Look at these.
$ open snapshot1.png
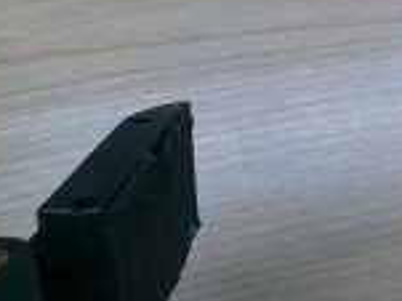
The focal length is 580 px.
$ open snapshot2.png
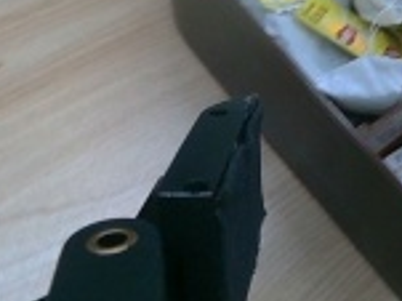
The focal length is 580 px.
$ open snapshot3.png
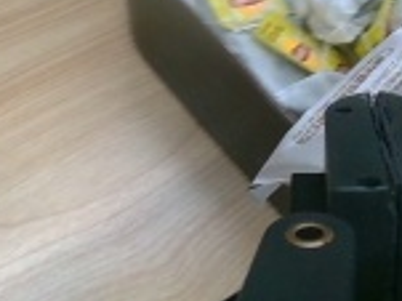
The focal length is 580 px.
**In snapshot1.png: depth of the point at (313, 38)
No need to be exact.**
6 inches

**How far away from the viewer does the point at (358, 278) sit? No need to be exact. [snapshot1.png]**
5 inches

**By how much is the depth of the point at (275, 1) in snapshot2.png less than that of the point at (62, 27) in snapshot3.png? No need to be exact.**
2 inches

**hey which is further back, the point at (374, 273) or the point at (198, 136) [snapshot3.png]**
The point at (198, 136)

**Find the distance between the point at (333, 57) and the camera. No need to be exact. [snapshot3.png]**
8 inches

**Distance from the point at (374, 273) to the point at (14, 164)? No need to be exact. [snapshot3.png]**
7 inches

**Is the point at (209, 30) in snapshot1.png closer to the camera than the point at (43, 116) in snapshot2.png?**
Yes

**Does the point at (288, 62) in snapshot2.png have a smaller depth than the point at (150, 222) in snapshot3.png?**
Yes

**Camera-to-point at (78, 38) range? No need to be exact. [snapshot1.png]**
7 inches

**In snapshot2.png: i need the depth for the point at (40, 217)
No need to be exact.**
8 inches

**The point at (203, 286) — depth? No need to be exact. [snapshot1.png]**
6 inches

